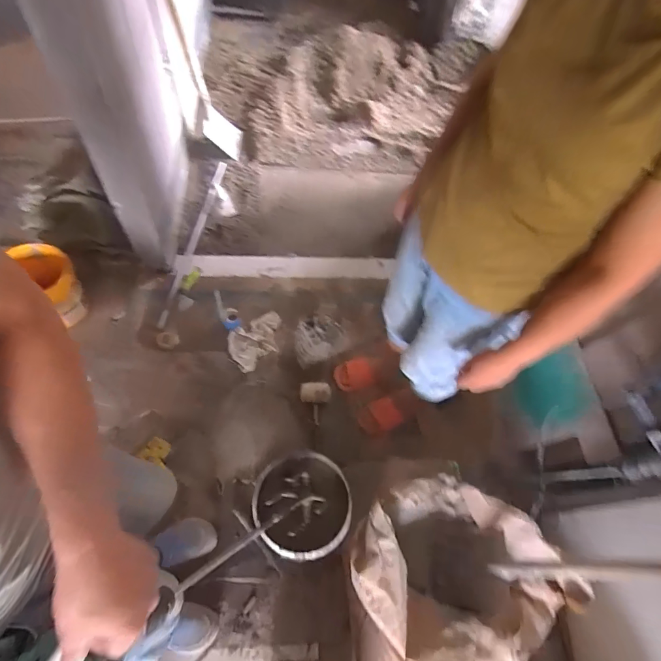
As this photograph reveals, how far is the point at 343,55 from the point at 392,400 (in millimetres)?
2003

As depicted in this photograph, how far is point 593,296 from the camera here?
0.59 m

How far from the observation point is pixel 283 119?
2059 mm

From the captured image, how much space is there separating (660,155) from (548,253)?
0.606ft

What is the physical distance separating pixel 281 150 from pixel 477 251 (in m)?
1.59

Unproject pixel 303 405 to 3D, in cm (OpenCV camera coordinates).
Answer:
(-9.7, 26.4, 137.9)

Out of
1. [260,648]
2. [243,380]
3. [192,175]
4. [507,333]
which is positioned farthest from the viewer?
[192,175]

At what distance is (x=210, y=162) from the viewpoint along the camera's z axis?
1.97 metres

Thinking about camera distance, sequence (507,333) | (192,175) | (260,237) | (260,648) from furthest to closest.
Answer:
(192,175)
(260,237)
(260,648)
(507,333)

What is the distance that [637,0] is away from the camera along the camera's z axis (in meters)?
0.44

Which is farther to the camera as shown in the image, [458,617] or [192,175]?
[192,175]

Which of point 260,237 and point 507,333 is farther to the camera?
point 260,237

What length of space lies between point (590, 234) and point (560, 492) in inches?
36.34

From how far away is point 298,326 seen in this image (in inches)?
60.66

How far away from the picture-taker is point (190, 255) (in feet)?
5.52

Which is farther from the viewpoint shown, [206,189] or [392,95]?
[392,95]

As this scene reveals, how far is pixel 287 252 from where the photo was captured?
1.76 meters

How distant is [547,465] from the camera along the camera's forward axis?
48.08 inches

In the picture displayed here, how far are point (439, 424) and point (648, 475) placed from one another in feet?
1.83

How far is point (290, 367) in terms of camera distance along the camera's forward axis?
1.45 m

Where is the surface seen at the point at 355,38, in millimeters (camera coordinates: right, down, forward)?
(138, -1646, 2292)

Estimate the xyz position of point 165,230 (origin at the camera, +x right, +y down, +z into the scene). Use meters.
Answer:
(-0.732, -0.442, 1.745)

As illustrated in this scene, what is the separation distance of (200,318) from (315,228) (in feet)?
2.27
